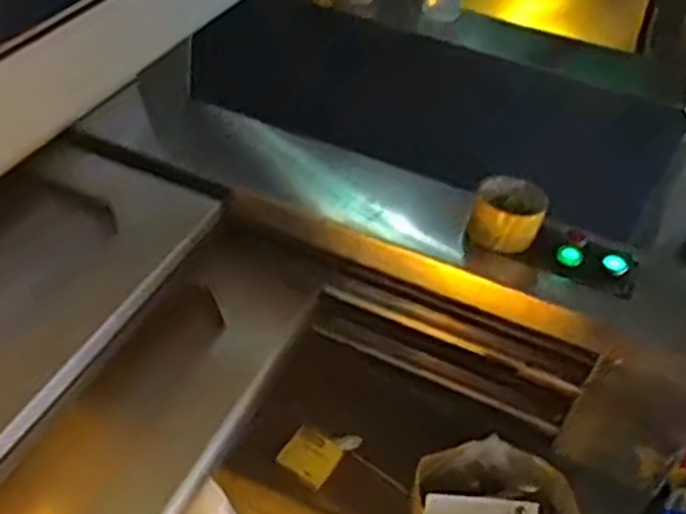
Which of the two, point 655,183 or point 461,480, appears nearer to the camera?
point 461,480

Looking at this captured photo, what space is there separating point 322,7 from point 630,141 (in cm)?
66.0

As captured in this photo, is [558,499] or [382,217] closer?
[558,499]

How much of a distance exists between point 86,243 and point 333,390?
0.406 m

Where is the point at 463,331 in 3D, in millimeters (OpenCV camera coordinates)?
(153, 97, 1017)

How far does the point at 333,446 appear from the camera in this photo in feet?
3.476

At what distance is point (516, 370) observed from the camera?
1015mm

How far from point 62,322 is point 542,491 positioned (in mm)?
665

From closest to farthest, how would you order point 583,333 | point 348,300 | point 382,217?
point 583,333 < point 348,300 < point 382,217

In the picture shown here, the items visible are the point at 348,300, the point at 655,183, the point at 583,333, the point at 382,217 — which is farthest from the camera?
the point at 655,183

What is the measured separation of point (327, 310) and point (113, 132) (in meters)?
0.415

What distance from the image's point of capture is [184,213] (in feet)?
3.227

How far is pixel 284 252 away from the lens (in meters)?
1.010

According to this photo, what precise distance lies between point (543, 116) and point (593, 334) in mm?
859

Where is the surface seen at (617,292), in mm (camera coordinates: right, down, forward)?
(329, 43, 973)

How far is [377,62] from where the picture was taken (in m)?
1.515

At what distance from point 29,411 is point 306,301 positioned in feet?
1.345

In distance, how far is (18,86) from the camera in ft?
2.329

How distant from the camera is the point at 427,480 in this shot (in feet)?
3.218

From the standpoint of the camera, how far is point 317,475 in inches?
40.35

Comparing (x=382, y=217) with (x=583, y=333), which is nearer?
(x=583, y=333)

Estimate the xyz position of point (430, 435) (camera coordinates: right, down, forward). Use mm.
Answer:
(122, 255, 1115)

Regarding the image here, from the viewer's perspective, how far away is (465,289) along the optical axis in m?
0.968
